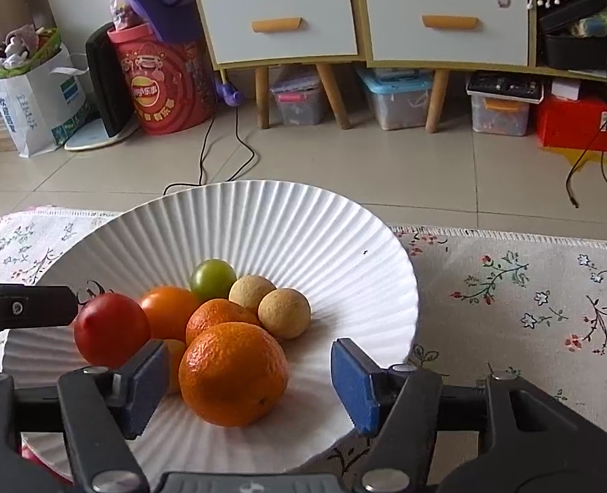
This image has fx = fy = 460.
Is point 21,402 set back farther from the camera than the floral tablecloth at 591,317?
A. Yes
B. No

B

How much distance separates the camera from point 431,351?
A. 0.37 meters
B. 0.21 meters

B

please estimate depth for point 69,205
A. 0.65 meters
B. 1.03 meters

B

